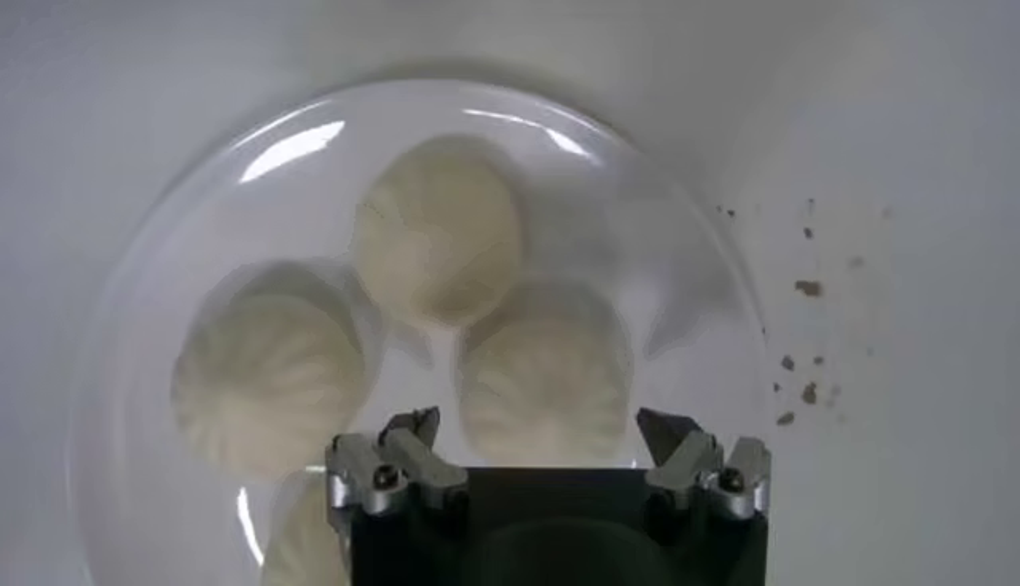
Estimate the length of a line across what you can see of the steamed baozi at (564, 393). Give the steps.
Actual size ≈ 8.0 cm
Edges: (461, 393), (627, 393)
Apparent size = 627 - 461 = 166 px
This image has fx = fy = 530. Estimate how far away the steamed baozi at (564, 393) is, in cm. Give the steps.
Distance = focal length × actual size / apparent size = 530 × 8.0 / 166 = 25.5 cm
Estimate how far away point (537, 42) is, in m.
0.275
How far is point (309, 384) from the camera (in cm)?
22.4
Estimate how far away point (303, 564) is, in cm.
21.0
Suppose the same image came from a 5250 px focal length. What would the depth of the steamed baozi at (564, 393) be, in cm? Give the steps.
Distance = focal length × actual size / apparent size = 5250 × 8.0 / 166 = 253.0 cm
